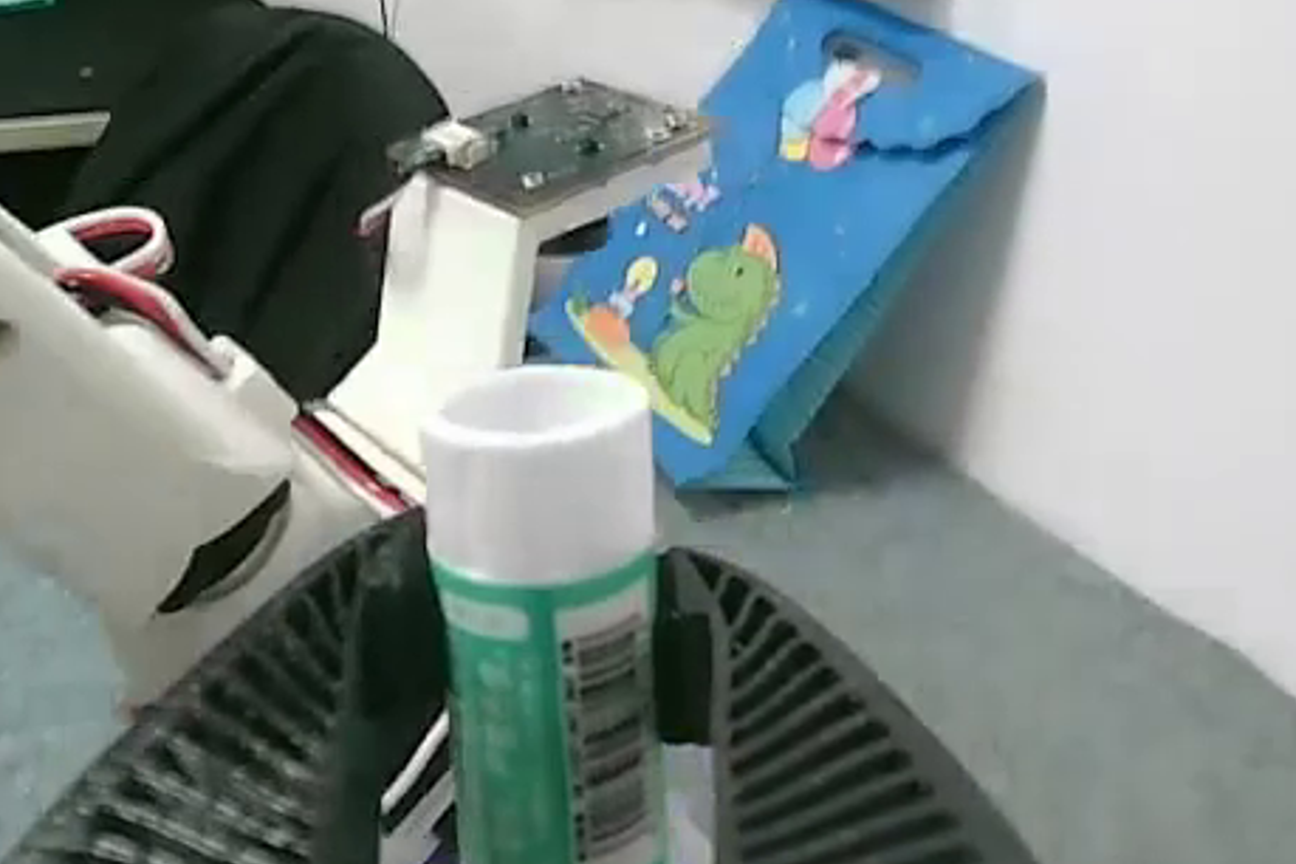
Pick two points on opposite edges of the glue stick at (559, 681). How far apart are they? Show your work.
Actual size ≈ 1.8 cm
Endpoints: (452, 686), (653, 677)
Size in pixels = sqrt((653 - 452)^2 + (686 - 677)^2) = 201 px
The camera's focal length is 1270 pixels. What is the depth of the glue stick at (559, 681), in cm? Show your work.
Distance from the camera = focal length * actual size / size in pixels = 1270 * 1.8 / 201 = 11.4 cm
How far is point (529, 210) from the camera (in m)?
0.18
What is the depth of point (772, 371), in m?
0.64
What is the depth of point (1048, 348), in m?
0.64
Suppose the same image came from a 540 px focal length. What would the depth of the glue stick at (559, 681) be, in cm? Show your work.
Distance from the camera = focal length * actual size / size in pixels = 540 * 1.8 / 201 = 4.8 cm
